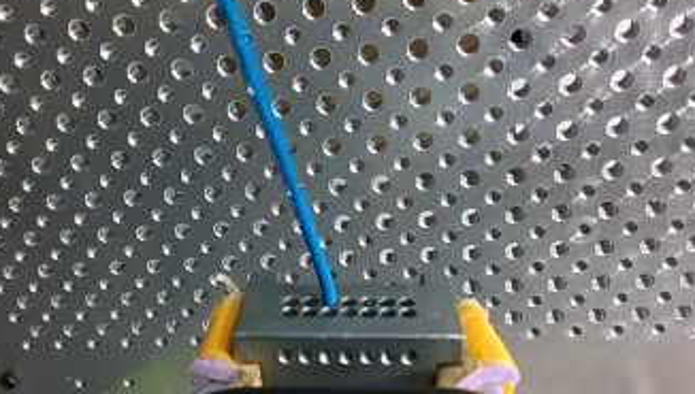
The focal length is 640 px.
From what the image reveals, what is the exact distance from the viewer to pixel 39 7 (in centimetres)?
27.0

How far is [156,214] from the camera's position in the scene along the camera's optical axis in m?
0.32

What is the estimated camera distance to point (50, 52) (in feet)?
0.91

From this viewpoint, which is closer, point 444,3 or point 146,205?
point 444,3

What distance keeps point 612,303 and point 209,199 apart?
0.664ft

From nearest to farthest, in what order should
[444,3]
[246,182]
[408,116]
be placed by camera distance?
1. [444,3]
2. [408,116]
3. [246,182]

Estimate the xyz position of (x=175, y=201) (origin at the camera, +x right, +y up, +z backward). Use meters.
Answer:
(-0.083, -0.002, -0.310)

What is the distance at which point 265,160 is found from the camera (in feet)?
0.96

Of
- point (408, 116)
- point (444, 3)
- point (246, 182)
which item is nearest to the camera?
point (444, 3)

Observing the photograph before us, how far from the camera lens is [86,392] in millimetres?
379

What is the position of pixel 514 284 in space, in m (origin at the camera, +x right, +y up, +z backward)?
(0.083, -0.043, -0.317)

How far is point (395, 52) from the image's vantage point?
26.5cm

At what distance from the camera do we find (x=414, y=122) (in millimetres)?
279

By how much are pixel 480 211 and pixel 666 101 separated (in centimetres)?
8.8

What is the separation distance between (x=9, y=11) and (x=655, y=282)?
1.031ft

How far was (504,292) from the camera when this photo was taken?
317mm

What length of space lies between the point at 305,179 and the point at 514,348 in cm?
14.3

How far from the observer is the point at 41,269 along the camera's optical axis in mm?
339

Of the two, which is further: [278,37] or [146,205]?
[146,205]

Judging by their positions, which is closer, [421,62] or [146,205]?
[421,62]

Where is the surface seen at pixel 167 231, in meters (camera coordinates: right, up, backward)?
(-0.090, -0.017, -0.318)

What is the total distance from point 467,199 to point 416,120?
0.149ft

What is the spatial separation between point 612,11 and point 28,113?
252 mm
